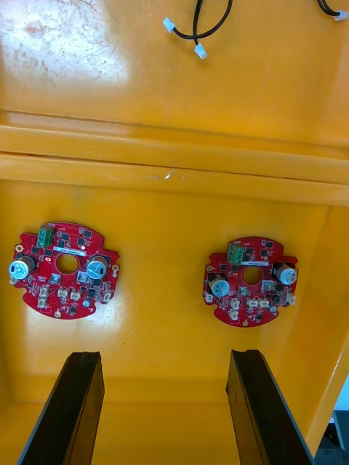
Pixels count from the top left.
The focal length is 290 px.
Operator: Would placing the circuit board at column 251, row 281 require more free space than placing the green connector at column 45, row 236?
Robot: yes
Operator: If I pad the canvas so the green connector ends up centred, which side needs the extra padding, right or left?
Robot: left
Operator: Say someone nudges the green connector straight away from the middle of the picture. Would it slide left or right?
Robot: left
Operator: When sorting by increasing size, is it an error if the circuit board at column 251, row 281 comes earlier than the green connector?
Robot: yes
